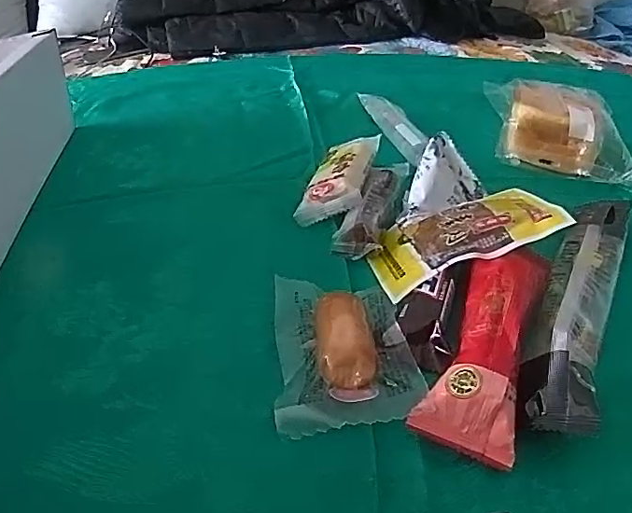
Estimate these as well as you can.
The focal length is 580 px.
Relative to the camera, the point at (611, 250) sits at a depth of 29.9 centimeters.
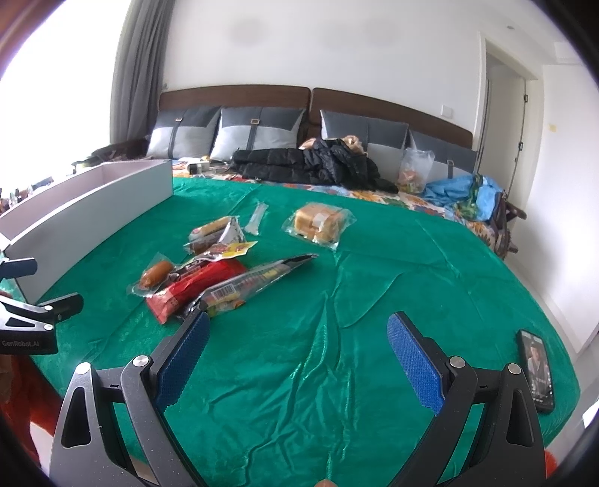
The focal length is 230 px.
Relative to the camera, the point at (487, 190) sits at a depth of 106.7 centimeters.
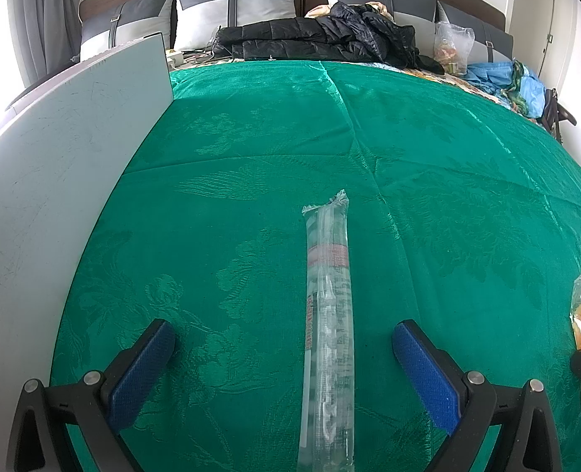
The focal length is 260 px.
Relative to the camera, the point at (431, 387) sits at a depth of 6.7 centimeters.
